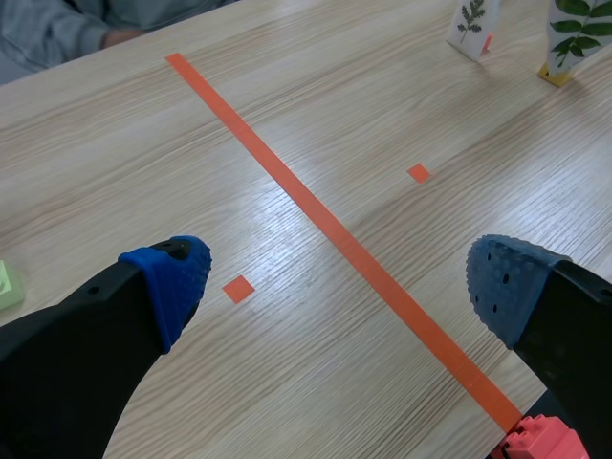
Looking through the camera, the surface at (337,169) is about 39.0 centimetres away.
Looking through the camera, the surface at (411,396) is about 27.8 centimetres away.
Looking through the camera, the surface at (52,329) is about 6.6 centimetres away.
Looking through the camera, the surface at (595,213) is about 36.8 centimetres away.
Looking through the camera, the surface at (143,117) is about 42.4 centimetres away.
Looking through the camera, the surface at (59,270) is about 32.4 centimetres away.
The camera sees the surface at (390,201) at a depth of 37.0 centimetres.
